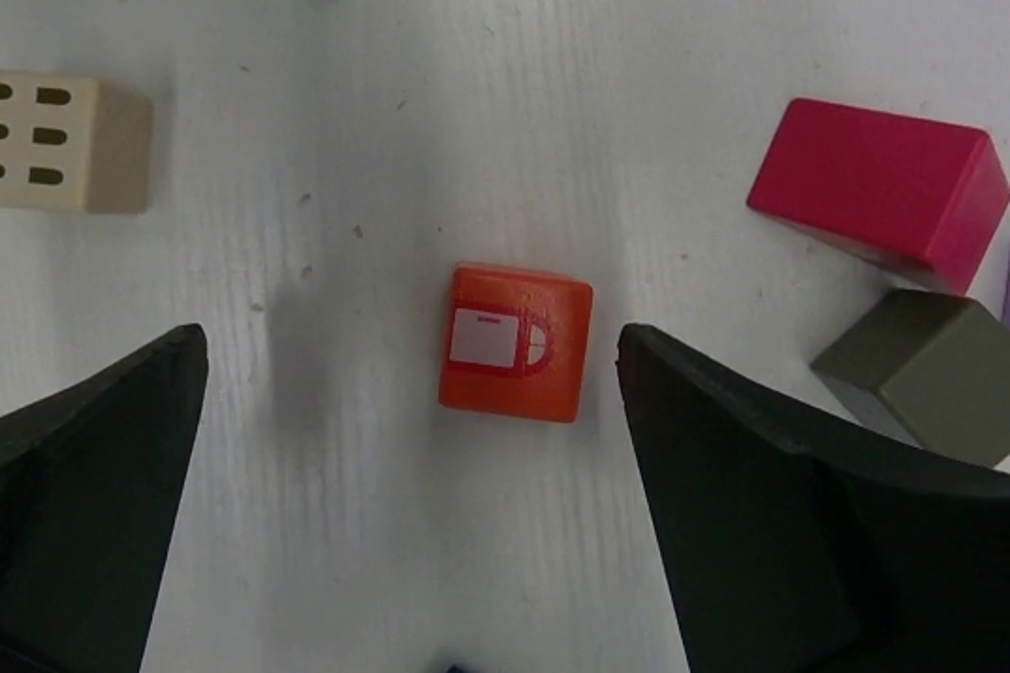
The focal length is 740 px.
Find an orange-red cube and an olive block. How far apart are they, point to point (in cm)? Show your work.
Orange-red cube: pixel (518, 322), depth ≈ 15.4 cm
Olive block: pixel (920, 369), depth ≈ 15.1 cm
Difference in the image plane ≈ 8.4 cm
Depth difference = 15.4 − 15.1 = 0.3 cm
Straight-line distance = √(difference in the image plane² + depth difference²) = √(8.4² + 0.3²) = 8.4 cm
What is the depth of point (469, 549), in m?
0.183
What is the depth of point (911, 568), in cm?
6.1
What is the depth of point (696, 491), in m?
0.107
